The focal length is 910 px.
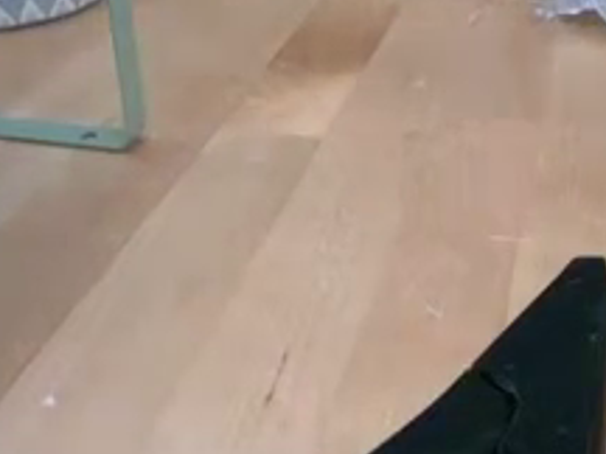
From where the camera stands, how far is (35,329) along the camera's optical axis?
1.096ft

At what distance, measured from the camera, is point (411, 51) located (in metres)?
0.49

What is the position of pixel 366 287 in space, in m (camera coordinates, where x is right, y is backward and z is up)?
(0.024, -0.337, -0.022)

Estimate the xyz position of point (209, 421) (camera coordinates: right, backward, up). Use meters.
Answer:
(-0.025, -0.293, -0.057)

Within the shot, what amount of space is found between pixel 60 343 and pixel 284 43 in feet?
0.77

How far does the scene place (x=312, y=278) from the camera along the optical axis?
0.34m

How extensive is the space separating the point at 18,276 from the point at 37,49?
0.623 ft

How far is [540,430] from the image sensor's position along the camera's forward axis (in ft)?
0.21

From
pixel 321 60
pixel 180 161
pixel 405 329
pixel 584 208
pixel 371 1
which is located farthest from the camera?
pixel 371 1

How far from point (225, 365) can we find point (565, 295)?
0.23 meters

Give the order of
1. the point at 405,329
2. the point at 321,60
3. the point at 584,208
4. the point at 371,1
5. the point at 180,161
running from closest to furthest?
the point at 405,329 < the point at 584,208 < the point at 180,161 < the point at 321,60 < the point at 371,1

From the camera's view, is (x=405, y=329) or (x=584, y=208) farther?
(x=584, y=208)

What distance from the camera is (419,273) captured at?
1.116 feet

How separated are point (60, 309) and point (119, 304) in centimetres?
1.9

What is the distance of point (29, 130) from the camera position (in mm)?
439

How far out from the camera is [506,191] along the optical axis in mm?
379

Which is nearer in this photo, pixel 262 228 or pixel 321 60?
pixel 262 228

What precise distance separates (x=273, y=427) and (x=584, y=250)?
5.38 inches

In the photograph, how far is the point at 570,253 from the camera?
1.123ft

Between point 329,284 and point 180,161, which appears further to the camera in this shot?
point 180,161

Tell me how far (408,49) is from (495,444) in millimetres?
450

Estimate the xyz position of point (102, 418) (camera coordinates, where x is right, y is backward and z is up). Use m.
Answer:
(-0.056, -0.299, -0.056)

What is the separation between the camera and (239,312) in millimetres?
331
